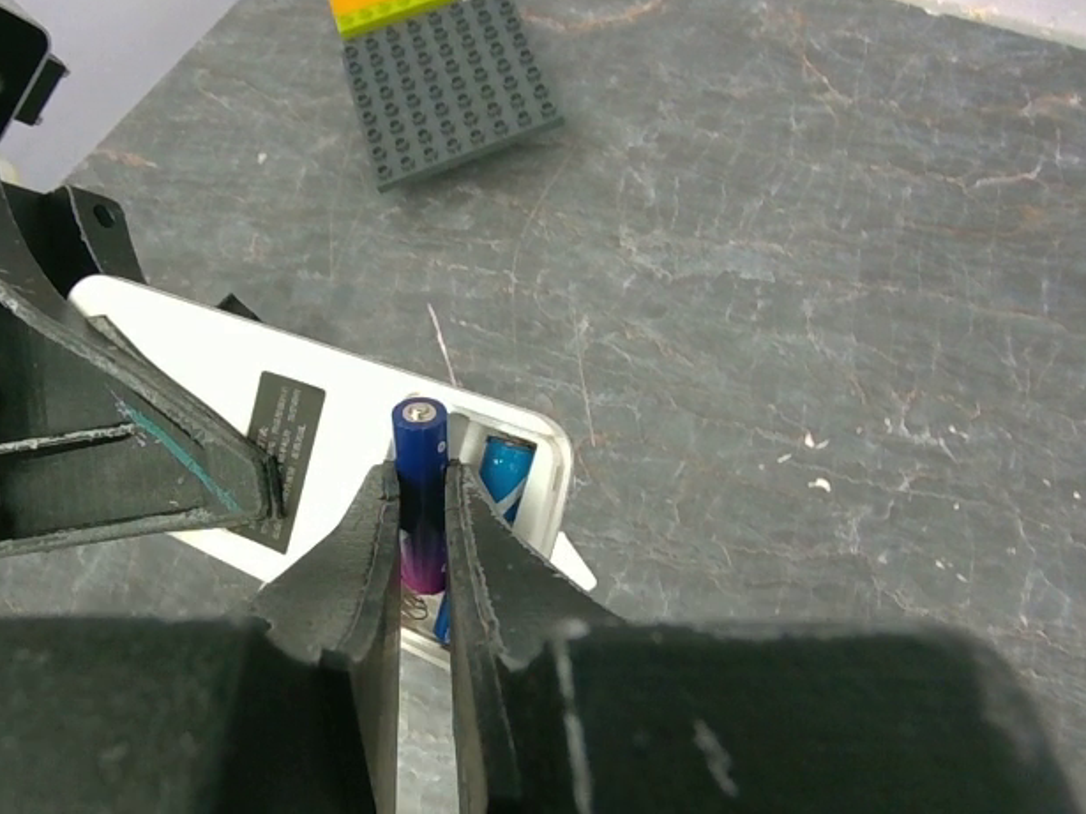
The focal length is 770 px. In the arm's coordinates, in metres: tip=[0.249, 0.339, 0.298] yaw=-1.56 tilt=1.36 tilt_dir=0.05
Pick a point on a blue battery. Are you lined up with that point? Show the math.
Blue battery: pixel (417, 412)
Going straight down, the gripper lands at: (425, 480)
Gap right in the image ~ 0.003 m
Gap up in the image ~ 0.005 m
Image right, in the arm's axes = (cos(yaw), sin(yaw)) = (cos(-1.56), sin(-1.56)) = (0.011, -1.000)
Image up, in the arm's axes = (-sin(yaw), cos(yaw)) = (1.000, 0.011)
Move = gap right * image right + gap up * image up = 0.003 * (0.011, -1.000) + 0.005 * (1.000, 0.011) = (0.005, -0.003) m
Target = tip + move = (0.249, 0.339) + (0.005, -0.003) = (0.254, 0.336) m
Distance to move = sqrt(0.005**2 + (-0.003)**2) = 0.006 m
Lined up (within 0.02 m)? 0.006 < 0.02, so yes
